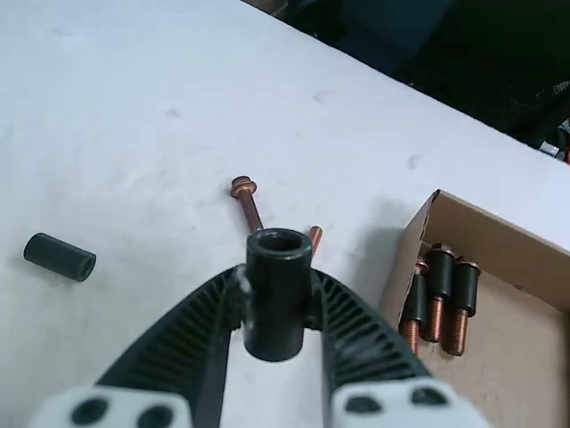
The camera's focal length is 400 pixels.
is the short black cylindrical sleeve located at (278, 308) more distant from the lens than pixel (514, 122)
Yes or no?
no

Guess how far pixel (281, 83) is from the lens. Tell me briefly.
40.5 centimeters.

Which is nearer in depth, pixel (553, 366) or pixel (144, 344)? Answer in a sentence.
Pixel (144, 344) is closer to the camera.

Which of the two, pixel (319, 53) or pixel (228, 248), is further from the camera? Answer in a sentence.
My answer is pixel (319, 53).

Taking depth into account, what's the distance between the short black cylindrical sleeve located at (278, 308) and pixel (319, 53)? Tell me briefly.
Around 40.1 centimeters, point to point.

